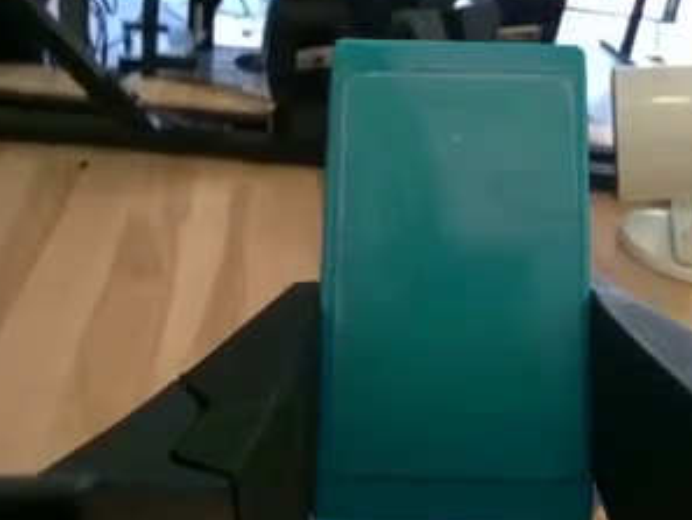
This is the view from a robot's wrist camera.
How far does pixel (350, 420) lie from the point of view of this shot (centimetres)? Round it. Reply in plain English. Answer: 10 centimetres or so.
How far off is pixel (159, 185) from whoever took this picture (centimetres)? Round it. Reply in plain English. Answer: 60 centimetres from the camera.
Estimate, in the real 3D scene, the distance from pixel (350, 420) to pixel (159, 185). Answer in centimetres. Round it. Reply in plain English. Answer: Around 53 centimetres, point to point.
